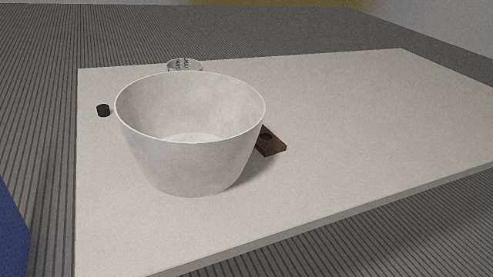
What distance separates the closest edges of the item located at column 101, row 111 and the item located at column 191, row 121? 0.148 m
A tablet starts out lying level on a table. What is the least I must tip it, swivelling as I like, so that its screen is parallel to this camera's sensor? 55 deg
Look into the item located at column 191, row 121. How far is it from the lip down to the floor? 0.136 m
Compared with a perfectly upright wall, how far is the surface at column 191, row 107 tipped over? 13 deg
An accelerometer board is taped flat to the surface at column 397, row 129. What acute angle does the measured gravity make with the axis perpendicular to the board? 0 deg
